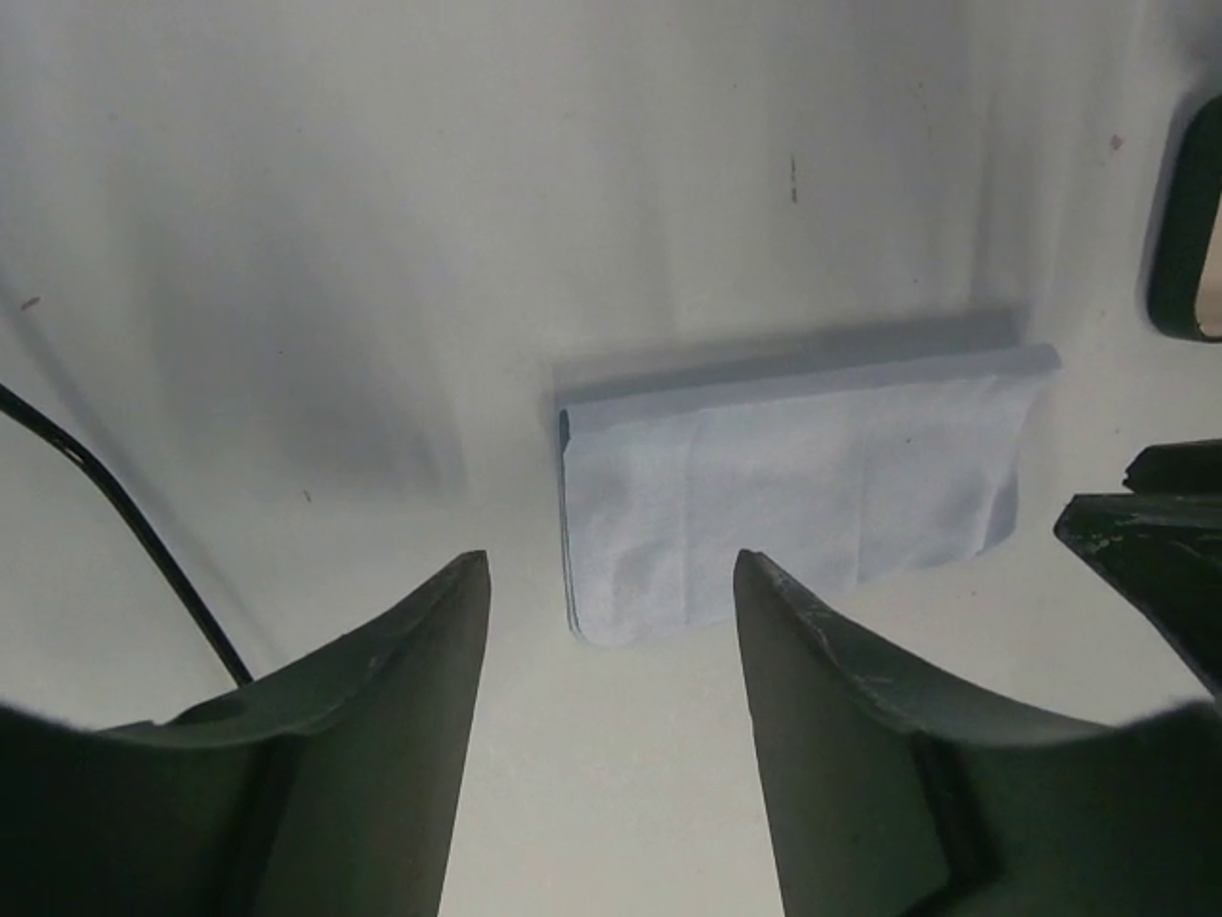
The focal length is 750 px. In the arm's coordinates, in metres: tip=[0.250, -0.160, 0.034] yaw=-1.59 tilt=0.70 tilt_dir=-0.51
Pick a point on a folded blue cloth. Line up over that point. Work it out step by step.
Folded blue cloth: pixel (802, 480)
Where the gripper would land: (568, 513)
Offset right in the picture ≈ 0.063 m
Offset up in the picture ≈ 0.000 m
Picture right, in the arm's axes = (cos(yaw), sin(yaw)) = (cos(-1.59), sin(-1.59)) = (-0.019, -1.000)
Picture up, in the arm's axes = (-sin(yaw), cos(yaw)) = (1.000, -0.019)
Move = offset right × picture right + offset up × picture up = 0.063 × (-0.019, -1.000) + 0.000 × (1.000, -0.019) = (-0.001, -0.063) m
Target = tip + move = (0.250, -0.160) + (-0.001, -0.063) = (0.249, -0.223) m
Length of the move = √((-0.001)² + (-0.063)²) = 0.063 m
Lined up before moving (within 0.02 m)? 0.063 ≥ 0.02, so no
